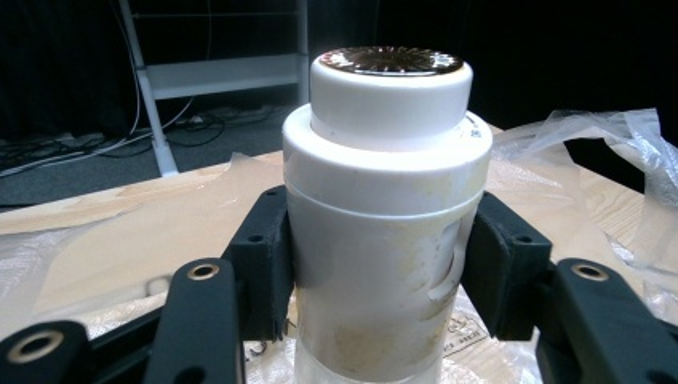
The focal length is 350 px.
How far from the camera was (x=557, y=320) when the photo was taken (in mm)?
63

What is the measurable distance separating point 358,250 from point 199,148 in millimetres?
1865

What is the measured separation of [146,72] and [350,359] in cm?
174.3

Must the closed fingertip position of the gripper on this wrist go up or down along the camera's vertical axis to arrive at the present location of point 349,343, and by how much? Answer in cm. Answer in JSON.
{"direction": "down", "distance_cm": 2.6}

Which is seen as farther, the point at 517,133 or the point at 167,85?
the point at 167,85

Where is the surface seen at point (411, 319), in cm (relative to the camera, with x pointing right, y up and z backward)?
(1.5, -2.6, -7.1)

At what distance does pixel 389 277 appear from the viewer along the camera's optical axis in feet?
0.21

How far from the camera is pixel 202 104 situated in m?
1.99

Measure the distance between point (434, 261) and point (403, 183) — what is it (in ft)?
0.07

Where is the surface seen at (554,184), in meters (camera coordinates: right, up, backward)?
(0.144, 0.005, -0.228)

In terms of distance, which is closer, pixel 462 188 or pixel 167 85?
pixel 462 188

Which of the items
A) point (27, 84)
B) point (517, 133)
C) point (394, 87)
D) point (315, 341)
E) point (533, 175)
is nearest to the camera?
point (394, 87)

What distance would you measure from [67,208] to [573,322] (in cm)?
36.8

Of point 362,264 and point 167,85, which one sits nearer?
point 362,264

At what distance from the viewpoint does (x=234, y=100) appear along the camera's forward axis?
6.818 ft

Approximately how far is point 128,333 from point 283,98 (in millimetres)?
2234

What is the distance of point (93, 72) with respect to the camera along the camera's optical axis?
1.59m

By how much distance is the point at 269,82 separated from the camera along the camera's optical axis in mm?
1878

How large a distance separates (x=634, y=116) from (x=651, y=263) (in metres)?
0.07

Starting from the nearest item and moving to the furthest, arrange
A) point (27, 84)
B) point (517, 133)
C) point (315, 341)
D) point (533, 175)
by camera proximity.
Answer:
point (315, 341) < point (517, 133) < point (533, 175) < point (27, 84)

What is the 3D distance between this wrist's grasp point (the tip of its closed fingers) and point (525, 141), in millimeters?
129

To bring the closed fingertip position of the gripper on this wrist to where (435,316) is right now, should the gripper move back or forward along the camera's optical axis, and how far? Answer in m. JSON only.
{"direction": "back", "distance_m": 0.038}

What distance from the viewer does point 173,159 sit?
65.12 inches

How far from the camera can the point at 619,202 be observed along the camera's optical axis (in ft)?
1.20

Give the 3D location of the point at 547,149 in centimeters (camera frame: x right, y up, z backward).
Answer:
(11.8, 2.4, -19.4)

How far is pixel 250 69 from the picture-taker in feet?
5.94

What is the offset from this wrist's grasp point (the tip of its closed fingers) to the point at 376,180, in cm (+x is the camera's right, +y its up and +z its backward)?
(-0.4, 0.9, 5.7)
